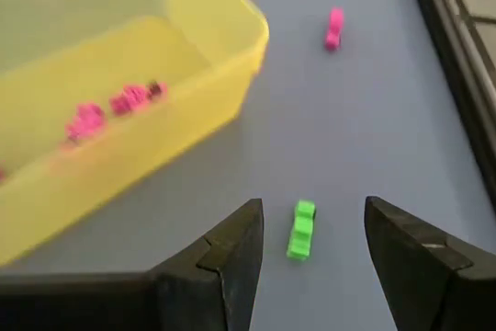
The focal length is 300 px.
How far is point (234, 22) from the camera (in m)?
0.173
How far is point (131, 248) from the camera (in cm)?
16.0
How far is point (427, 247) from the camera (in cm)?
6.8
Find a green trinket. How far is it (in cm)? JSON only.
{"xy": [301, 230], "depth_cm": 16.6}
